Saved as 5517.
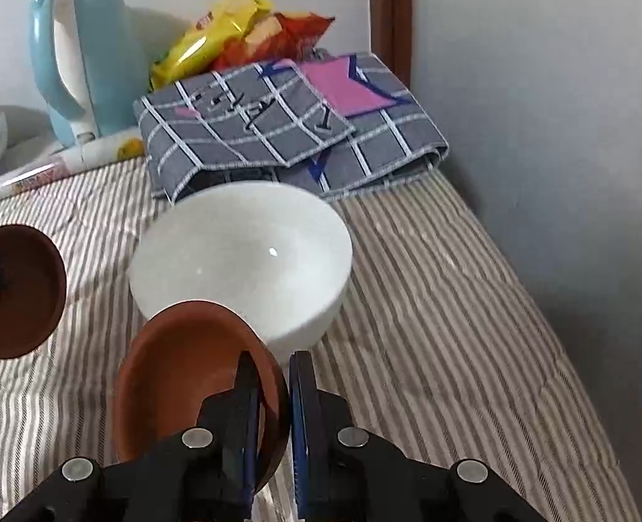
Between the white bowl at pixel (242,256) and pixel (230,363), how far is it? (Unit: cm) Roughly 12.7 centimeters
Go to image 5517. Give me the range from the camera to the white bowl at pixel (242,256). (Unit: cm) Roughly 24.5 centimeters
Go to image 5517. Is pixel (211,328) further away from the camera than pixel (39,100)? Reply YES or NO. NO
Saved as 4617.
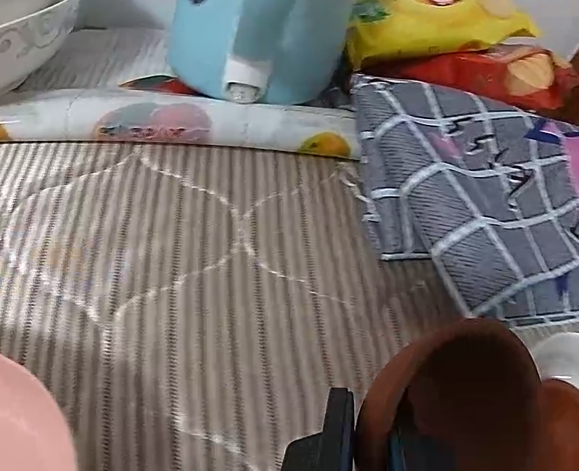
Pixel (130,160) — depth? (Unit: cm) Roughly 28.8 centimeters
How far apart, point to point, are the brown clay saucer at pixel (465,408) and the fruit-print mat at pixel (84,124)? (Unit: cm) Roughly 27.7 centimeters
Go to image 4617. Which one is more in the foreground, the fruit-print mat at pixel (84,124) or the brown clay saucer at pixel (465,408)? The brown clay saucer
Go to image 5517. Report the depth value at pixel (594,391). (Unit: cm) Roughly 32.1 centimeters
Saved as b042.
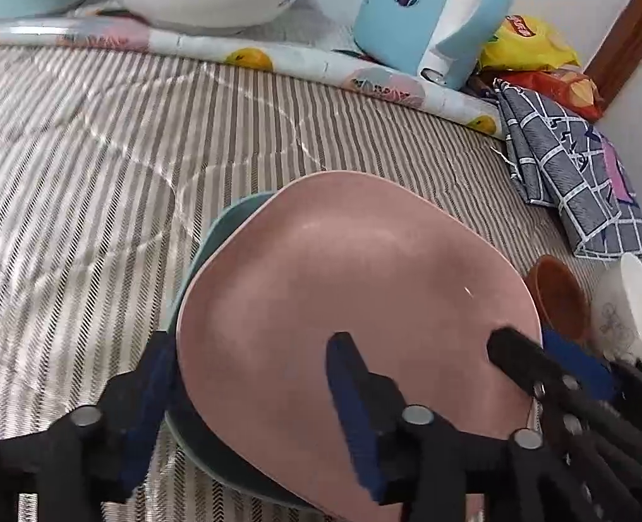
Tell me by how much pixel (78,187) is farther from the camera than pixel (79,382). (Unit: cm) Roughly 4.6 centimeters
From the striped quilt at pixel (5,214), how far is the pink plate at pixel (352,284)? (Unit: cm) Roughly 18.5 centimeters
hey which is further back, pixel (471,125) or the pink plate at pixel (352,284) Pixel (471,125)
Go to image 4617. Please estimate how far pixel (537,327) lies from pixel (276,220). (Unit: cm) Roughly 19.7 centimeters
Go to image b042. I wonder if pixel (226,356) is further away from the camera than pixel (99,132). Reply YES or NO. NO
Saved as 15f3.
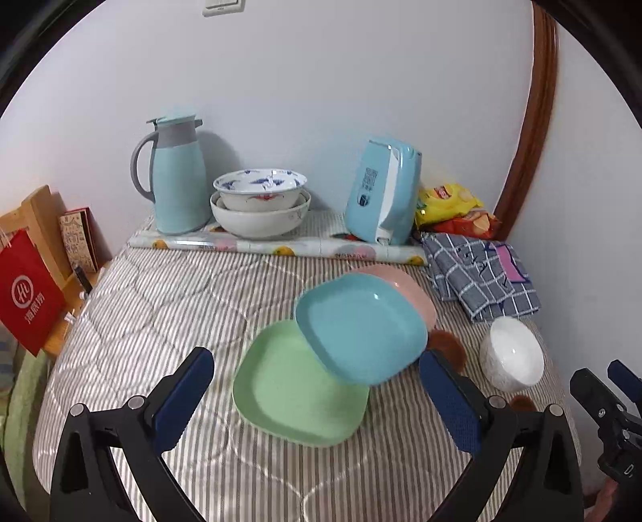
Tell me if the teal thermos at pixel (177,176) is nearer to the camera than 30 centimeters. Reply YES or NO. NO
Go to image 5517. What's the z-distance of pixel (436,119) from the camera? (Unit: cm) Roughly 53.9 centimeters
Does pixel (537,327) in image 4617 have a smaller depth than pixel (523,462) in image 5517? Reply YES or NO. NO
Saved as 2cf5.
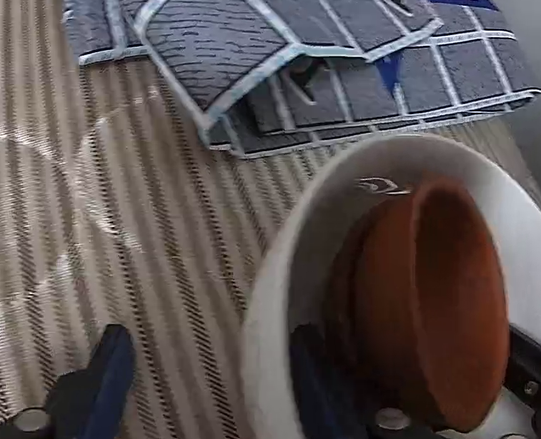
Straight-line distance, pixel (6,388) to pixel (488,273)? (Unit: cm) Roughly 14.7 centimeters
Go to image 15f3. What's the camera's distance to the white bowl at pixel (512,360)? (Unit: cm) Roughly 28.5 centimeters
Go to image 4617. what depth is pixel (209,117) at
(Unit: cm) Roughly 29.0 centimeters
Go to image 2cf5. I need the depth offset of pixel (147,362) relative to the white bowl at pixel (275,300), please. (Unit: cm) Roughly 4.0 centimeters
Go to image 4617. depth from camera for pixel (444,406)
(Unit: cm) Roughly 12.9 centimeters
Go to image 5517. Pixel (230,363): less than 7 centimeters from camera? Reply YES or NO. NO
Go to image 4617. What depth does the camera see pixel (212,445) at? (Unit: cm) Roughly 18.7 centimeters
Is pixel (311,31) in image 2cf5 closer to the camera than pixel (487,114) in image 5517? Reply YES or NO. YES
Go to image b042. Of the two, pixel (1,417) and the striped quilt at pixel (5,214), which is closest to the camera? Pixel (1,417)
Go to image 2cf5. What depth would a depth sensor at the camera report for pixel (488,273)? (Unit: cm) Roughly 12.3 centimeters
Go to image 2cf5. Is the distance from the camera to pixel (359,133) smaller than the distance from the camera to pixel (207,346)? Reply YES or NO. NO
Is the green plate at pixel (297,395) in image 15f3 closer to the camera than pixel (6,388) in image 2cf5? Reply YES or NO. NO
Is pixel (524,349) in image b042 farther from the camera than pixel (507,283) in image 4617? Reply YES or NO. NO
